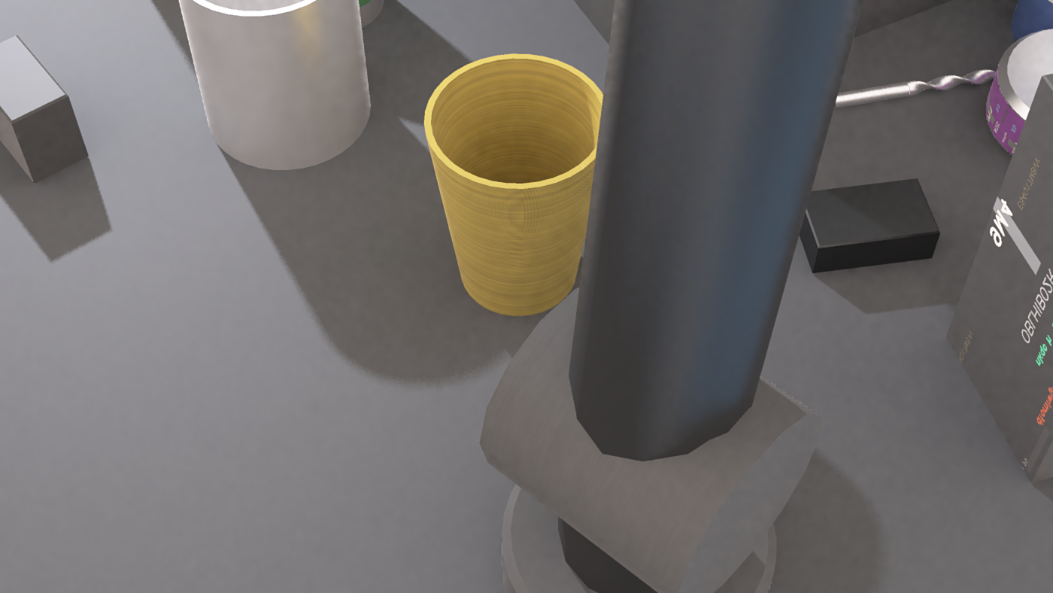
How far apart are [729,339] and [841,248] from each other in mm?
280

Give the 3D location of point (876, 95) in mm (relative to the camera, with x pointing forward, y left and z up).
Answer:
(828, -189, 109)

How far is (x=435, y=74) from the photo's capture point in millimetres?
848

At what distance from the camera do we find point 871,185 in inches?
30.27

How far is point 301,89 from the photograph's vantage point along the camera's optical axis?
762 mm

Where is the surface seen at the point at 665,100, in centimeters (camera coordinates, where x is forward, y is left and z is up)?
(41.5, -3.8, 5.3)

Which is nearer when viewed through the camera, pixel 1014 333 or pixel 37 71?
pixel 1014 333

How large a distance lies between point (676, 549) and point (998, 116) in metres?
0.38

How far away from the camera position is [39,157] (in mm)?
788

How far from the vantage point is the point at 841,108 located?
2.727ft

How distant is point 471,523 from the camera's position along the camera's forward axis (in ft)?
2.22

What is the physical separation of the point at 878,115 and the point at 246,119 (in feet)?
1.10

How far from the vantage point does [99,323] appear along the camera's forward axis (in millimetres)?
744

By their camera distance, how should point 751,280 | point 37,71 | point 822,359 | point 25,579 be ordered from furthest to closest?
1. point 37,71
2. point 822,359
3. point 25,579
4. point 751,280

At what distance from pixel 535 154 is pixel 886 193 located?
0.18m

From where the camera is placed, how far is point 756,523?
0.57 metres

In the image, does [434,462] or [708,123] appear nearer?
[708,123]
